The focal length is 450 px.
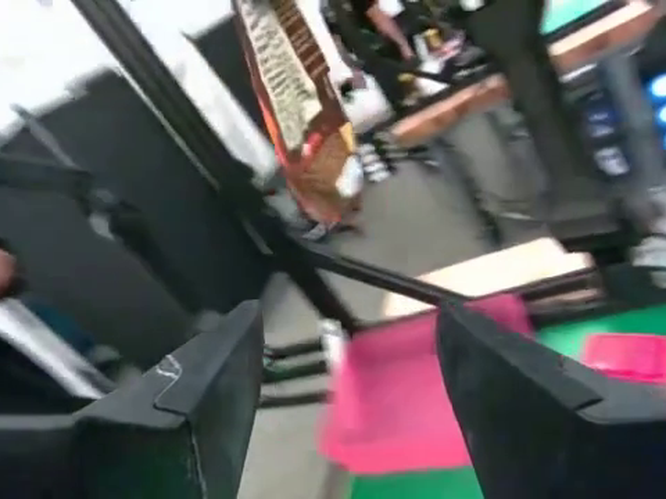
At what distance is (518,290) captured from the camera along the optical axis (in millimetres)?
629

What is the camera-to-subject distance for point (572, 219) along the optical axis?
0.477 metres

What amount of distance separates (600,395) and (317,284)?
58.2 centimetres

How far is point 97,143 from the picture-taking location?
247.0 centimetres

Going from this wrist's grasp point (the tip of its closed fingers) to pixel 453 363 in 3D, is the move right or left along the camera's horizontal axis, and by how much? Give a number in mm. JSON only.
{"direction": "right", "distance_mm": 19}

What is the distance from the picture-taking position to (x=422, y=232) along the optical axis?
2.383 m

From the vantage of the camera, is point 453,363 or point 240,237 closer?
point 453,363

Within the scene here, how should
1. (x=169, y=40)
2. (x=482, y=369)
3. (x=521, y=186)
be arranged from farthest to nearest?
(x=169, y=40) > (x=521, y=186) > (x=482, y=369)

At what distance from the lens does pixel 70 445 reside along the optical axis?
0.033m

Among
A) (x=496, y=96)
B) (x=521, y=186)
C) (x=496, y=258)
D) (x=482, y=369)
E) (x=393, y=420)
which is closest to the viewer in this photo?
(x=482, y=369)

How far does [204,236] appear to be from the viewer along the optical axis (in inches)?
111.68

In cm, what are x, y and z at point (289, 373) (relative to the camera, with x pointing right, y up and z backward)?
(-7.9, -22.2, -80.9)

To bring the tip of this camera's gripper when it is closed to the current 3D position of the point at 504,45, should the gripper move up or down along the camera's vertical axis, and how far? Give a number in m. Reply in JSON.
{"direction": "up", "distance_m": 0.205}

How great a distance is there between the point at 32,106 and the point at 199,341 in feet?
9.966

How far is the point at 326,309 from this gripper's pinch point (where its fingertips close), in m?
0.561

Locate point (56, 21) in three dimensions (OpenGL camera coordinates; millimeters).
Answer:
(-1913, 1577, -3010)

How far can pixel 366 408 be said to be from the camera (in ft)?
2.056

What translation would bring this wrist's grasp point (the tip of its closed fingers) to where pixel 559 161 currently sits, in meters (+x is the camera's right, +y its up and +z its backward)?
(0.221, 0.106, -0.350)

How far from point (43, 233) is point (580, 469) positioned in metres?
2.857

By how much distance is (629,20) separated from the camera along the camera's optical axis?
1233mm

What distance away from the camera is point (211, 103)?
3307 millimetres

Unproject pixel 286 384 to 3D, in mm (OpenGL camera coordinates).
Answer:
(-86, -247, -824)

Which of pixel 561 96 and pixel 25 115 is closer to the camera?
pixel 561 96

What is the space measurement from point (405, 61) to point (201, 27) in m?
2.356

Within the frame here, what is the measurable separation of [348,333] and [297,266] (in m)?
0.136

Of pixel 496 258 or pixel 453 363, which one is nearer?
pixel 453 363
